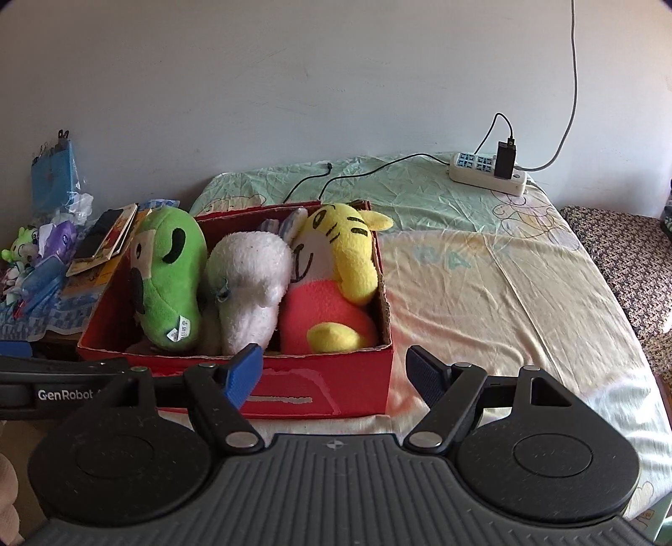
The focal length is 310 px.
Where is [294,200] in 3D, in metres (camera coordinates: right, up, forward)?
(-0.082, 0.140, 0.597)

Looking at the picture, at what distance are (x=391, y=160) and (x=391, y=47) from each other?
0.876 ft

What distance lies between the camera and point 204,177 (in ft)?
2.421

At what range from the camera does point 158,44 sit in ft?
1.571

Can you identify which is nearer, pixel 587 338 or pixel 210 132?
pixel 587 338

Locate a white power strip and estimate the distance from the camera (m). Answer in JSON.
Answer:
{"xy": [488, 172], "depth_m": 0.562}

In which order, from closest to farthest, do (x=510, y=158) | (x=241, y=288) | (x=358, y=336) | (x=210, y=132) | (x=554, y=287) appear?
(x=358, y=336)
(x=241, y=288)
(x=554, y=287)
(x=510, y=158)
(x=210, y=132)

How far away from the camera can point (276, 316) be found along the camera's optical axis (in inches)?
9.81

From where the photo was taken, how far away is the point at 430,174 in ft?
2.065

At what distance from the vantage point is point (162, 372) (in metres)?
0.216

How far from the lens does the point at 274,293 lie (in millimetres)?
222

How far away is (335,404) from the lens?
0.265 metres

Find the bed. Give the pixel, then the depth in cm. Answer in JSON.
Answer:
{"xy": [484, 268], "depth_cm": 42.4}

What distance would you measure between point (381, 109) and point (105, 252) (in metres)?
0.668

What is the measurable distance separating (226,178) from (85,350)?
575 millimetres

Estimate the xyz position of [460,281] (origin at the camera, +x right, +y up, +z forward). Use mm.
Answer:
(171, -12, 411)

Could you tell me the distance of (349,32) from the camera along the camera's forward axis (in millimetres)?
506

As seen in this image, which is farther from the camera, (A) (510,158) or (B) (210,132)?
(B) (210,132)

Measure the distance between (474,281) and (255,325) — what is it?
315 millimetres

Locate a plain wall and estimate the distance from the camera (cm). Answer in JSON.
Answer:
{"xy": [293, 84], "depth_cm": 58.8}
